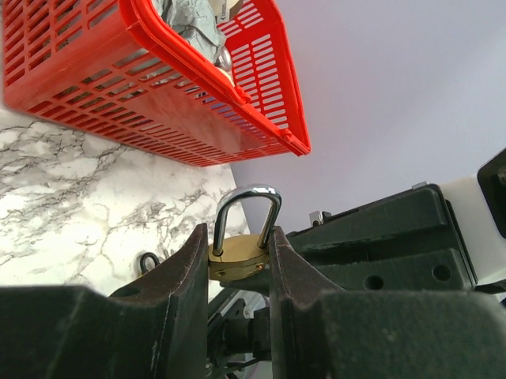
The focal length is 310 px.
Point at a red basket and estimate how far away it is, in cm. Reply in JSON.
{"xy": [99, 67], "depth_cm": 27.2}
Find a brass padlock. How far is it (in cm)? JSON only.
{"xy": [238, 257], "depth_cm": 14.3}
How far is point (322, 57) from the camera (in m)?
0.725
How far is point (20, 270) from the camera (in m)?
0.319
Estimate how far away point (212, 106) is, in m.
0.370
